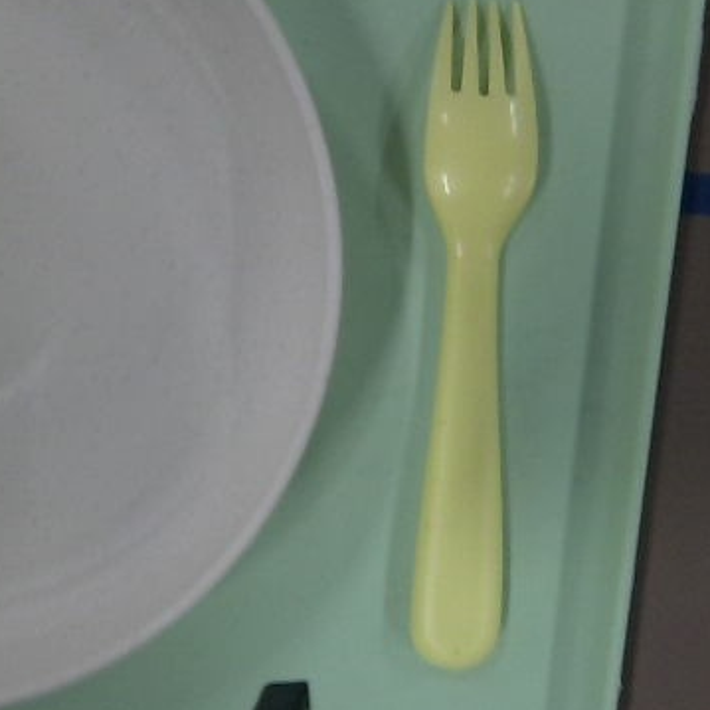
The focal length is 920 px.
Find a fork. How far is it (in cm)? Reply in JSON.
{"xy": [479, 123], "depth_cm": 23.3}
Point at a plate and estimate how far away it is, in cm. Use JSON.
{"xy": [137, 252], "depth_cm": 24.5}
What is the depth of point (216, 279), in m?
0.25
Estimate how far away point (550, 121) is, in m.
0.24
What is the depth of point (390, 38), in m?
0.24
